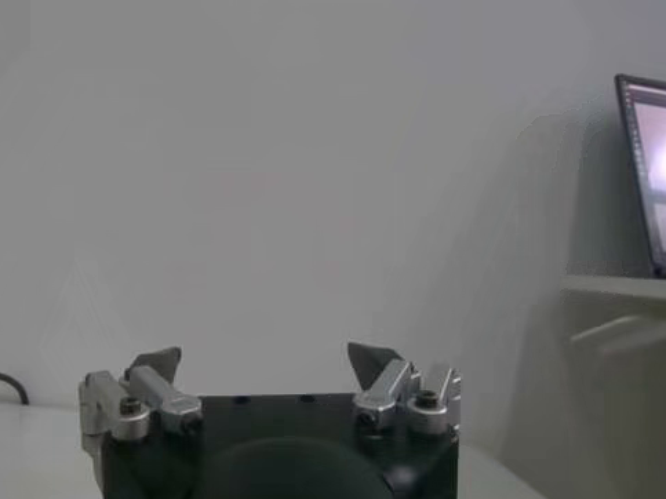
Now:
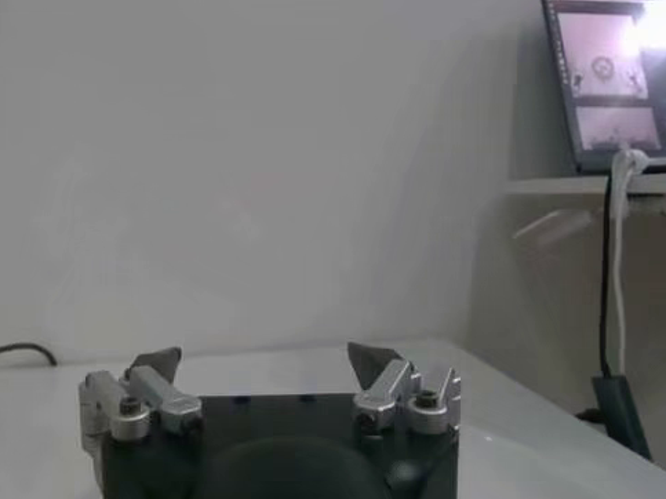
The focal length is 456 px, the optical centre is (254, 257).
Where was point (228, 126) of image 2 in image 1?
[264, 168]
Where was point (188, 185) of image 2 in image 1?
[211, 225]
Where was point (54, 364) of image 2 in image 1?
[25, 402]
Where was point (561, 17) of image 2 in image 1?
[638, 107]
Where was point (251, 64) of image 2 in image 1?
[299, 108]
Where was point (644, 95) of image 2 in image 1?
out of view
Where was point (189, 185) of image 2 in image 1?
[212, 225]
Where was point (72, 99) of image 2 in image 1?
[104, 116]
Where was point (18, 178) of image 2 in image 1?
[30, 189]
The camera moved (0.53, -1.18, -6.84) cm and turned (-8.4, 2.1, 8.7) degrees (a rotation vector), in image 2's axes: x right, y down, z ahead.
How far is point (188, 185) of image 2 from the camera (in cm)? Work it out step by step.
In image 1: (211, 225)
Lens distortion: small
Corrected for the turn = (211, 225) rotated by (8.4, -2.1, -8.7) degrees = (183, 165)
Shift in y = 165 - 185 = -20 px
Pixels from centre = 165 - 257 = -92 px
Depth = (focal length · move down - pixels from centre · move ahead) / shift = (456 · (-1.18) - (-92) · (-6.84)) / (-20) = (-538.08 - 629.28) / (-20) = -1167.36 / (-20) = 58.4 cm
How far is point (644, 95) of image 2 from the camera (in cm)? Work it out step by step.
In image 1: out of view, so can't triangulate
Depth by eye ≈ 59.8 cm
